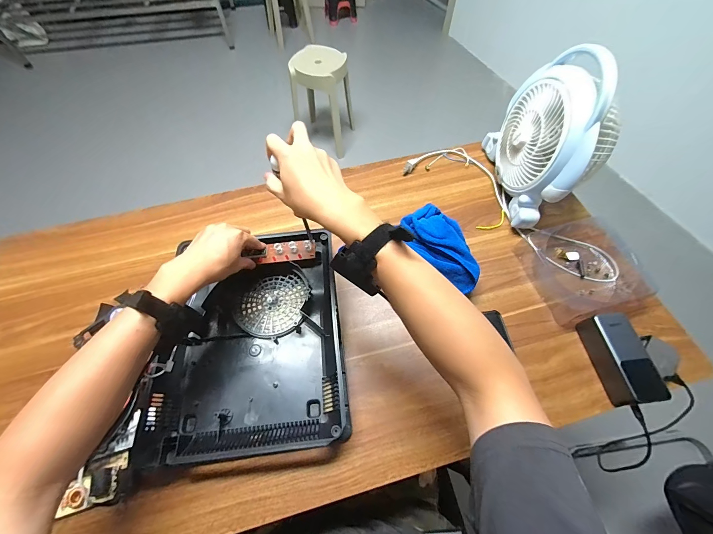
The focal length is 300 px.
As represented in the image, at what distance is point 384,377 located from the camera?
0.471 metres

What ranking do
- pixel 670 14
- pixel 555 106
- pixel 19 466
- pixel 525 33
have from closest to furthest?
pixel 19 466, pixel 555 106, pixel 670 14, pixel 525 33

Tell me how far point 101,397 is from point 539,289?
64.5cm

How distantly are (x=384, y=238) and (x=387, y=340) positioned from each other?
0.243 m

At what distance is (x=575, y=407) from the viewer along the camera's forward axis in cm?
44.7

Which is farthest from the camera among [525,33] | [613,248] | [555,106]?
[525,33]

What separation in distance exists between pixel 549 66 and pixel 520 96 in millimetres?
64

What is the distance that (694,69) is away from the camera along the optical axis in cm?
132.1

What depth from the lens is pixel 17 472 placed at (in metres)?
0.252

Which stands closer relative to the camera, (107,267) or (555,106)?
(555,106)

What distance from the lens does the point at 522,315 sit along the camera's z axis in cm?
51.7

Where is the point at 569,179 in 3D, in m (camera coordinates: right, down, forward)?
(0.349, -0.144, 0.492)

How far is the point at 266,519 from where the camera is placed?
39.3 centimetres

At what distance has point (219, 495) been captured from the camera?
405 millimetres

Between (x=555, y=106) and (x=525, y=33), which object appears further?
(x=525, y=33)

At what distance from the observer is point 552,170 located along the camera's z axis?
0.513 metres

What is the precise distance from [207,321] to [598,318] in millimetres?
626

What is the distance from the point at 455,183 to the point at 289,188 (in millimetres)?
454

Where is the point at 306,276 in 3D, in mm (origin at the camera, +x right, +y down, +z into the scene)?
(-88, 16, 526)

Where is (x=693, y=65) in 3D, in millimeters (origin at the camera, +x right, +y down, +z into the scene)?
(1478, -888, 1318)

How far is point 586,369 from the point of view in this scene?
475mm

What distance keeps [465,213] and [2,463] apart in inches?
27.74
